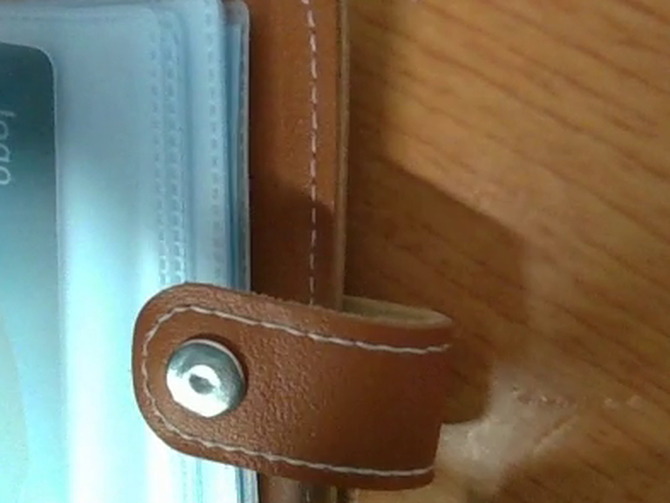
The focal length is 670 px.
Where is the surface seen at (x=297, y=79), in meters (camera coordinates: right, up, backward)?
(-0.004, 0.021, -0.082)

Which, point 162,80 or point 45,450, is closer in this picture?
point 162,80

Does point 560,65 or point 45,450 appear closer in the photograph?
point 560,65

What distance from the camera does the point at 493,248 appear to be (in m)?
0.08

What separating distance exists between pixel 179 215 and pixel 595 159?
5.2cm

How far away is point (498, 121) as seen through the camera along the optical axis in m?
0.08

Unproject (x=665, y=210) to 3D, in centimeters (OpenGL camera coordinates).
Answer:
(3.6, 0.5, -7.2)

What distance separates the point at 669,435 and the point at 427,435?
0.03 m

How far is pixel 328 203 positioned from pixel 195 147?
18 mm

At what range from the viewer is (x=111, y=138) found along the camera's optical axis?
93mm

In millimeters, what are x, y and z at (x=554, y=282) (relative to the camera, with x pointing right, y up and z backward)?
(27, -4, -80)

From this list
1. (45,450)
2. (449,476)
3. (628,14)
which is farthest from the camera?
(45,450)

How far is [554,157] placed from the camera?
77mm

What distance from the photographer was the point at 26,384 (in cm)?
11.3

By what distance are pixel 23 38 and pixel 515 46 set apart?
68 millimetres

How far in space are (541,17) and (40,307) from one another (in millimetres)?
85

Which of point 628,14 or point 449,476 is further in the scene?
point 449,476

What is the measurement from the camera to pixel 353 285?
95 millimetres

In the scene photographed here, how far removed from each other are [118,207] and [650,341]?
7.1cm

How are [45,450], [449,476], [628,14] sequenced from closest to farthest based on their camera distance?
[628,14]
[449,476]
[45,450]

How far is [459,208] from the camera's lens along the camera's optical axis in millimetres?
85

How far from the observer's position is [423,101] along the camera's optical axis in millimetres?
85

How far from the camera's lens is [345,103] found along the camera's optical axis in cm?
8.4
